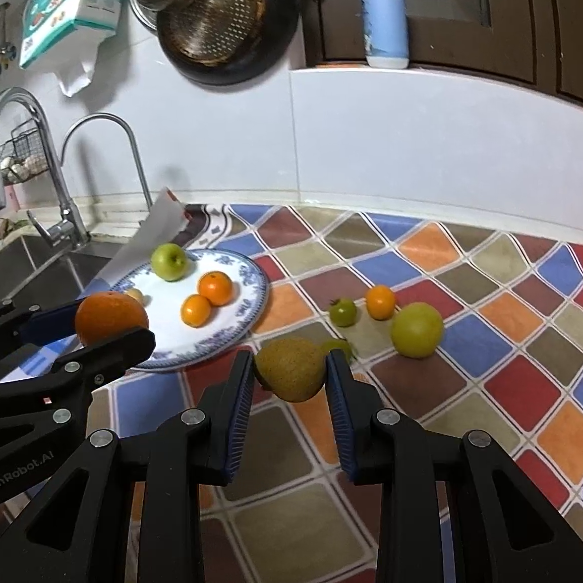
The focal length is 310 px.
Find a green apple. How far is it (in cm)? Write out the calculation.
Pixel: (168, 260)
Edges: (161, 278), (177, 245)
Size in pixels = √((177 - 161)² + (278 - 245)²) = 37 px
Physical size ≈ 4.8 cm
Distance from the camera = focal length · physical size / size in pixels = 310 · 4.8 / 37 = 40.2 cm
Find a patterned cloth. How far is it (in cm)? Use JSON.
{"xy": [541, 360], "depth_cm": 23.3}
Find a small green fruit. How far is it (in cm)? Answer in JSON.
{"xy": [342, 310], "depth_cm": 30.2}
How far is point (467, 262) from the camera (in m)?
0.382
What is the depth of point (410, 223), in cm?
40.3
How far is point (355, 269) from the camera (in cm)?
39.3
